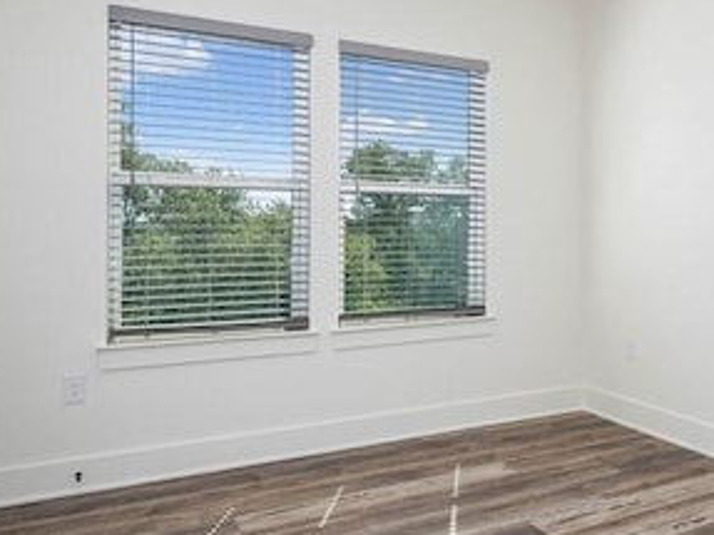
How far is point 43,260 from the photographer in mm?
3459

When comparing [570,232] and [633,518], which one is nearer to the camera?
[633,518]

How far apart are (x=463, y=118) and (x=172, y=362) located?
6.58 feet

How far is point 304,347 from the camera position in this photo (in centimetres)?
384

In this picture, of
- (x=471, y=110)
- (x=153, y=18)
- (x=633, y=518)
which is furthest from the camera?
(x=471, y=110)

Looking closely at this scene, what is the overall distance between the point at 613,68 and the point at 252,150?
2145mm

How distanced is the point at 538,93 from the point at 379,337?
5.75 ft

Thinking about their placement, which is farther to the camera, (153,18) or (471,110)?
(471,110)

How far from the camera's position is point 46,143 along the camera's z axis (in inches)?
135

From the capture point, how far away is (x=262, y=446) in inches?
149

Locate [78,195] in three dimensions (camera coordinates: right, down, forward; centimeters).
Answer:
(-115, -33, 348)

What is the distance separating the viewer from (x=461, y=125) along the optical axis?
4.17 metres

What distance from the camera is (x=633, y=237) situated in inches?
157

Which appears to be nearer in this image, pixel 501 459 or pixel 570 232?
pixel 501 459

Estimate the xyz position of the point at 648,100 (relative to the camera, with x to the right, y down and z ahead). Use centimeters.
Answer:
(165, -95, 382)

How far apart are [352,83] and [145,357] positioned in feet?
5.47

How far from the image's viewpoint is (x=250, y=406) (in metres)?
3.77

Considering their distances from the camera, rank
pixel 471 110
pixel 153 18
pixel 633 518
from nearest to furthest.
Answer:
pixel 633 518 → pixel 153 18 → pixel 471 110

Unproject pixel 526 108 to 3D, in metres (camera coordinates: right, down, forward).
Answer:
(1.03, -0.97, 4.23)

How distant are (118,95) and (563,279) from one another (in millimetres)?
2619

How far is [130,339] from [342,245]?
1.07m

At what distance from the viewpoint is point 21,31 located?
338cm

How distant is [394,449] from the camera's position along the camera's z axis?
3853 mm
